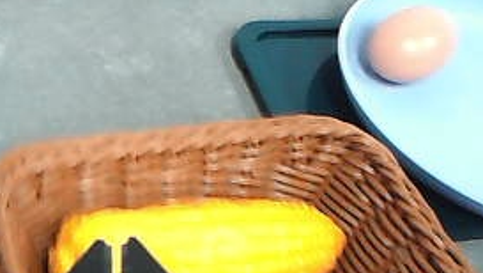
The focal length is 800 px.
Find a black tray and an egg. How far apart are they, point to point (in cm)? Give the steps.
Black tray: pixel (287, 57), depth ≈ 51.4 cm
Egg: pixel (413, 43), depth ≈ 48.7 cm
Difference in the image plane ≈ 7.1 cm
Depth difference = 51.4 - 48.7 = 2.7 cm
Total distance = sqrt(difference in the image plane^2 + depth difference^2) = sqrt(7.1^2 + 2.7^2) = 7.6 cm
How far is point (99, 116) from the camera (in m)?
0.452
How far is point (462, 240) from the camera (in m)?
0.437
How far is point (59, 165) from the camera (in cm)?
34.3
